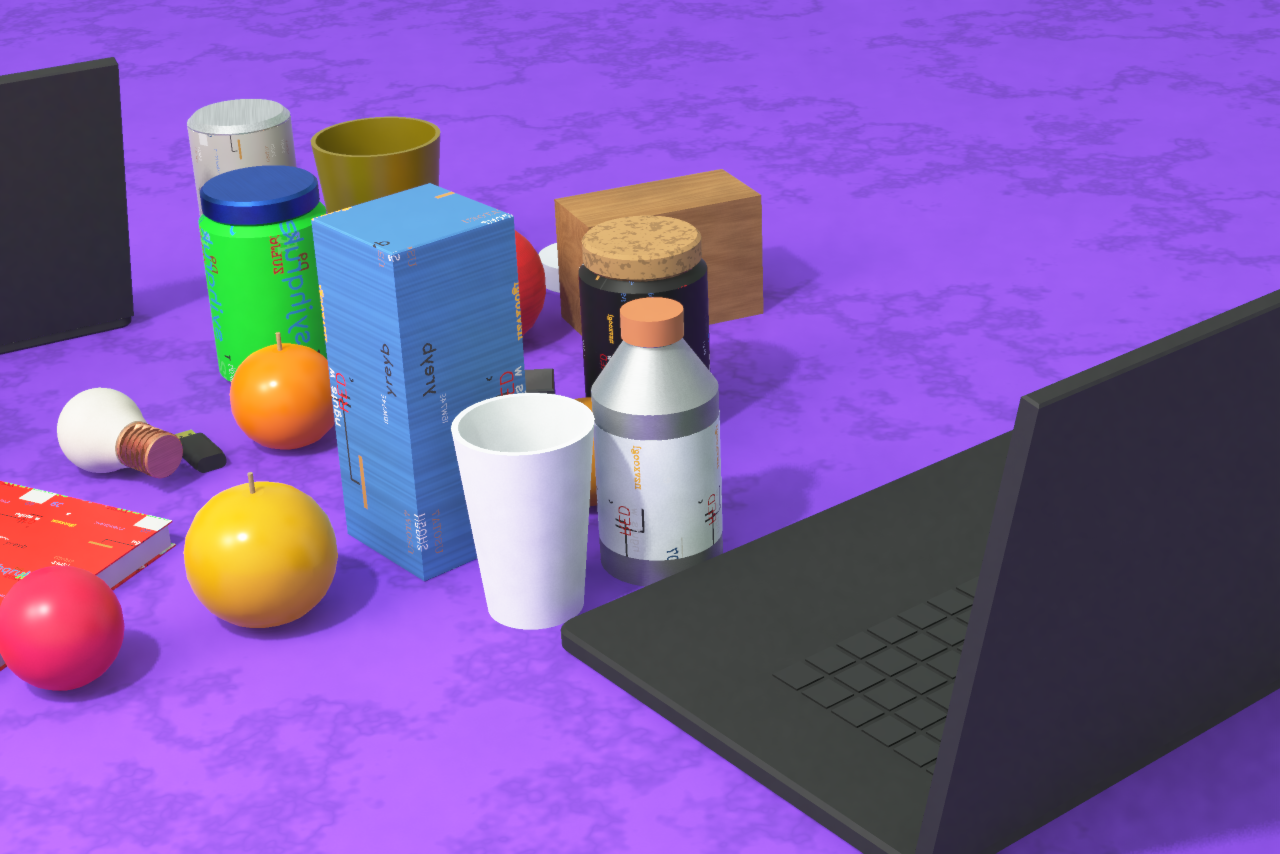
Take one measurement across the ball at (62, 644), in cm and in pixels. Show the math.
True size ~ 5.6 cm
Endpoints: (62, 565), (62, 690)
Apparent size = 690 - 565 = 125 px
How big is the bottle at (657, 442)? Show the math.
True size ~ 13.6 cm
Endpoints: (650, 297), (664, 577)
Apparent size = sqrt((664 - 650)**2 + (577 - 297)**2) = 280 px
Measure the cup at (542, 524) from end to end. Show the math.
True size ~ 11.1 cm
Endpoints: (516, 394), (562, 623)
Apparent size = sqrt((562 - 516)**2 + (623 - 394)**2) = 234 px
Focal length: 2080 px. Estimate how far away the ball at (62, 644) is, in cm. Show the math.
Depth = focal length * true size / apparent size = 2080 * 5.6 / 125 = 93.2 cm
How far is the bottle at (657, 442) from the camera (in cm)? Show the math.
Depth = focal length * true size / apparent size = 2080 * 13.6 / 280 = 101.0 cm
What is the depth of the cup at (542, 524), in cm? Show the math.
Depth = focal length * true size / apparent size = 2080 * 11.1 / 234 = 98.7 cm
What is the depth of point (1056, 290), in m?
1.334
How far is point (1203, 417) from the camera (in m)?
0.738
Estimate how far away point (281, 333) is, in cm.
121.9
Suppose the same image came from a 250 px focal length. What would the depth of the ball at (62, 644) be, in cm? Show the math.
Depth = focal length * true size / apparent size = 250 * 5.6 / 125 = 11.2 cm
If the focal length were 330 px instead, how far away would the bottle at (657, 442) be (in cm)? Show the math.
Depth = focal length * true size / apparent size = 330 * 13.6 / 280 = 16.0 cm
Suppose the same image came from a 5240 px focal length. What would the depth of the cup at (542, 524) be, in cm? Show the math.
Depth = focal length * true size / apparent size = 5240 * 11.1 / 234 = 248.6 cm
